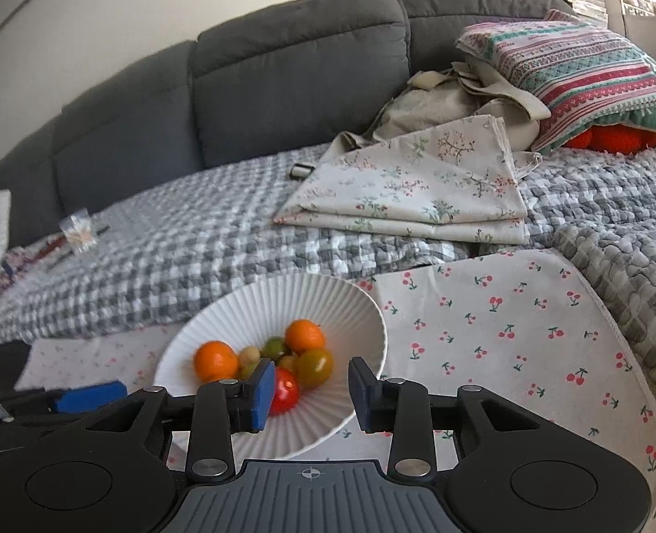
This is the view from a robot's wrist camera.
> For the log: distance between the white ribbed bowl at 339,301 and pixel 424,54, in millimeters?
Around 710 mm
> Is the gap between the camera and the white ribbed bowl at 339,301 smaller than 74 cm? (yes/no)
Yes
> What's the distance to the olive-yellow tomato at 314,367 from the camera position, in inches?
Around 10.6 in
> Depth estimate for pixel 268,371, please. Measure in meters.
Around 0.119 m
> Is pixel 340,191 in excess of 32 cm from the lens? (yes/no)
Yes
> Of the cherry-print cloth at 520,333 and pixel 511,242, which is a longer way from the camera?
Pixel 511,242
